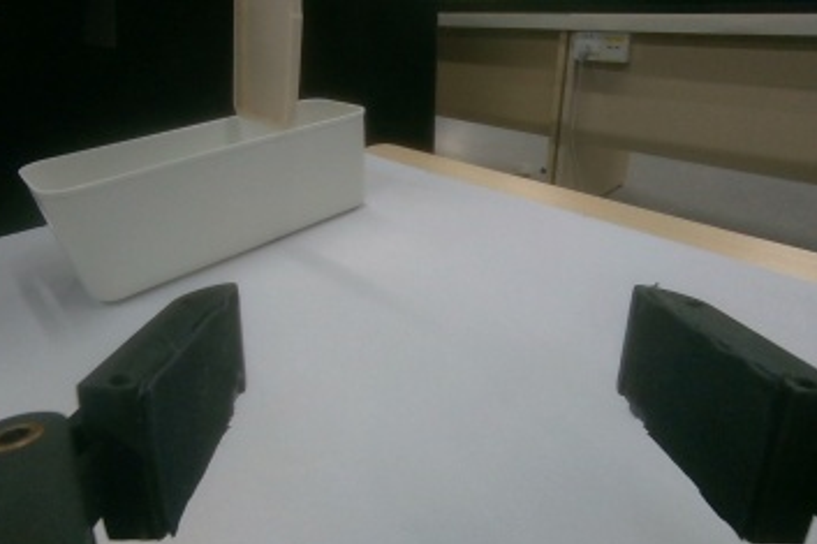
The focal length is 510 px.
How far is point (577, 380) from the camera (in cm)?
28.3
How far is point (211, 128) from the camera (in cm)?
46.8
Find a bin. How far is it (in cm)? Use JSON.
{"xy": [197, 202], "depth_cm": 38.8}
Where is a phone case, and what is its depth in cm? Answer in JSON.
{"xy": [269, 59], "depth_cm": 41.7}
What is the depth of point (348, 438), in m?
0.26
